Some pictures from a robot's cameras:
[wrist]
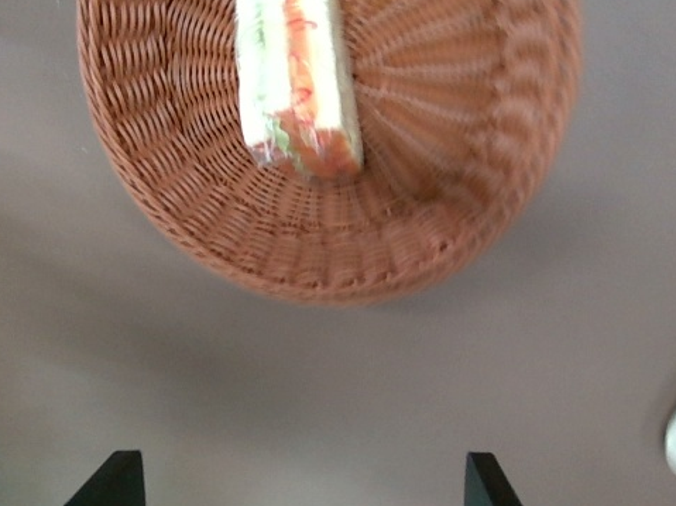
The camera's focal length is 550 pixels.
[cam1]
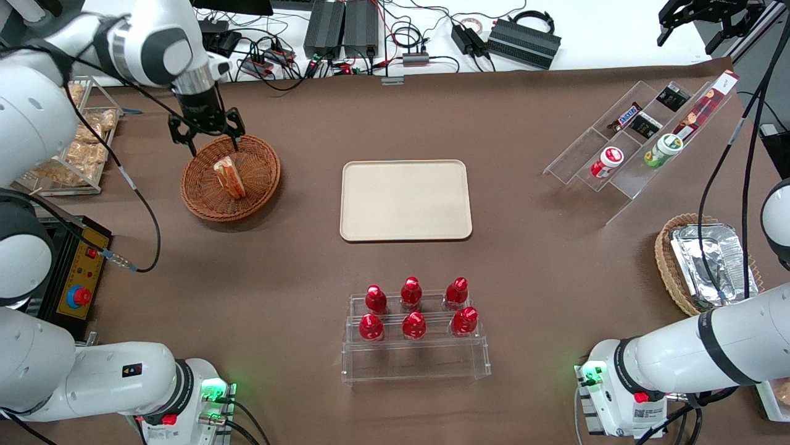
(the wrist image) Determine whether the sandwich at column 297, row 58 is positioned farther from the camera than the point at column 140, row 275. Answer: No
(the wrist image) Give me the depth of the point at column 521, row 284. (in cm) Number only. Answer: 39.9
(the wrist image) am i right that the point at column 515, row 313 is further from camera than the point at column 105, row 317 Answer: No
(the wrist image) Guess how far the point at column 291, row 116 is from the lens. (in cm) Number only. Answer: 26.5
